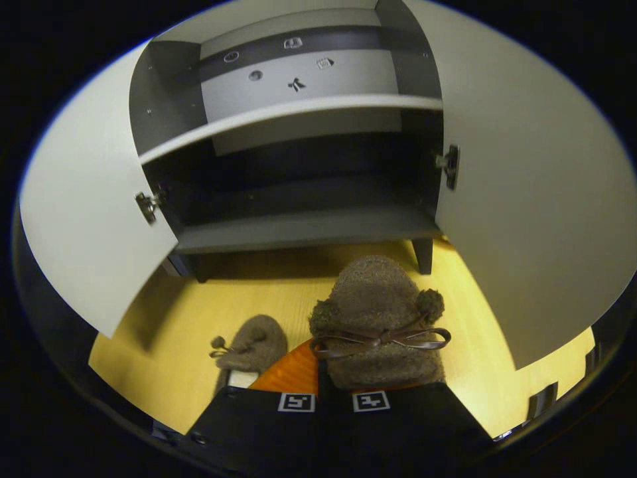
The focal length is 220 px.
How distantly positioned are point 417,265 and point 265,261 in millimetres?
316

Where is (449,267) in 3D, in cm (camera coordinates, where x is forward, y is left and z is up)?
(35.8, -25.8, -6.2)

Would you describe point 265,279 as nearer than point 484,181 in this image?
No

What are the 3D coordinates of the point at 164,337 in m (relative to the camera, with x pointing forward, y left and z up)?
(0.285, 0.299, -0.209)

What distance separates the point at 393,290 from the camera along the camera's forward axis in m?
0.137

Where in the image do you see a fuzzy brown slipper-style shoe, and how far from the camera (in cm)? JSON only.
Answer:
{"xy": [376, 318], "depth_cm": 11.7}

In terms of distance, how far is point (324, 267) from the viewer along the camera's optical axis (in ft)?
1.349

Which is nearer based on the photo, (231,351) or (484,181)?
(484,181)

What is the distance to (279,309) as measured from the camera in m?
0.335

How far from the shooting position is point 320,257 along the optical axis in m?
0.440

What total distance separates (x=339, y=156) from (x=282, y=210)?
244mm

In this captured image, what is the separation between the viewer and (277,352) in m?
0.234

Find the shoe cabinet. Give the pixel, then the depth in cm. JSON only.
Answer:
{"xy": [302, 229], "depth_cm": 32.3}

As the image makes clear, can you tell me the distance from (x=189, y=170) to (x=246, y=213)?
0.188m

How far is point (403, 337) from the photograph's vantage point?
0.333ft

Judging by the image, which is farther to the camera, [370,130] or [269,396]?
[370,130]

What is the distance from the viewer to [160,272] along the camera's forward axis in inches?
18.23

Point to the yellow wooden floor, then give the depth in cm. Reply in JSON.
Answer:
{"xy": [222, 299], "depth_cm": 36.7}

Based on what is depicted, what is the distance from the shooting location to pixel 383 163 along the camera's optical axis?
50.3 cm

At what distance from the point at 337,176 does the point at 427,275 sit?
34.5 cm
